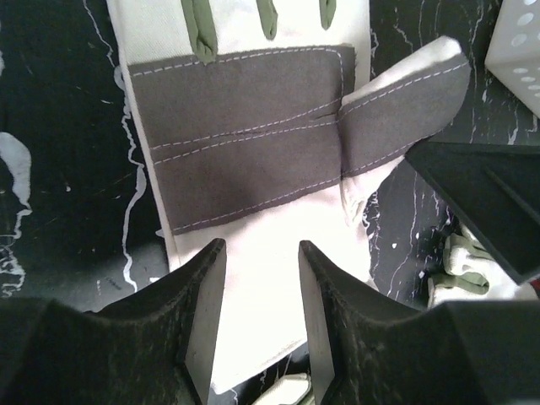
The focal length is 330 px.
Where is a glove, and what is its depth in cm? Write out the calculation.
Pixel: (251, 143)
Endpoints: (155, 198), (441, 128)
Span in the image = √((441 - 155)² + (198 - 128)²) = 294 px
True span ≈ 14.3 cm
Distance from the camera = focal length · true span / span in the image = 330 · 14.3 / 294 = 16.1 cm
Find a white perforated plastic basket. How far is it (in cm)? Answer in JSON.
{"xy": [512, 59], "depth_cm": 23.6}
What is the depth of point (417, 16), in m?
0.211
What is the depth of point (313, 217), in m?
0.183
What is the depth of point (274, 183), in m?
0.168
